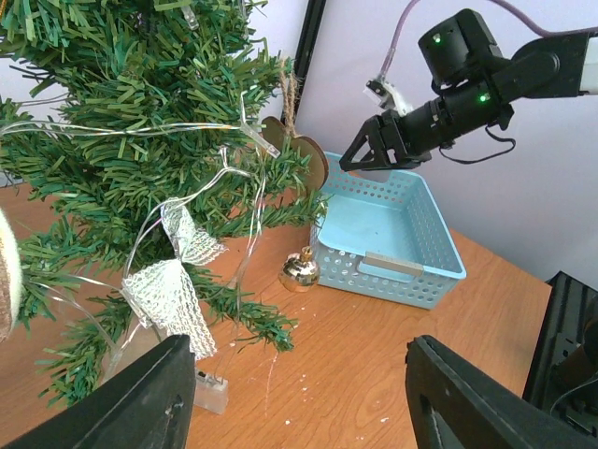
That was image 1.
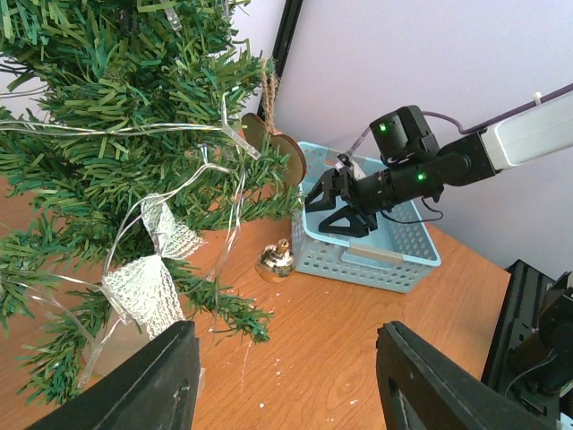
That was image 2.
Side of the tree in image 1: left.
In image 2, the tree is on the left.
